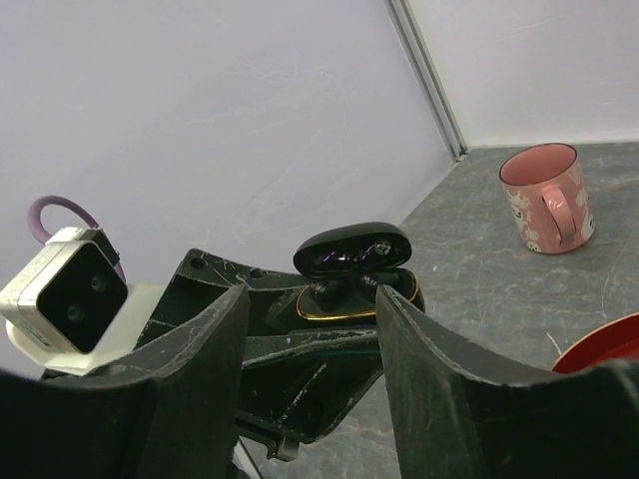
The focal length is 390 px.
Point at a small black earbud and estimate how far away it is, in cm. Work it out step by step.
Location: (329, 293)
Edges: (312, 300), (352, 287)
Size in the image = sqrt((352 - 312)^2 + (300 - 287)^2) = 42 px
Physical size ≈ 1.8 cm
Depth = focal length * physical size / size in the image = 390 * 1.8 / 42 = 16.7 cm
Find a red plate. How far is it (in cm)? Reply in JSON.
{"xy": [615, 339], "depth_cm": 37.1}
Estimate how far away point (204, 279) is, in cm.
20.1
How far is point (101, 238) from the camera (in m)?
0.199
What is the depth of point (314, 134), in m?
0.713
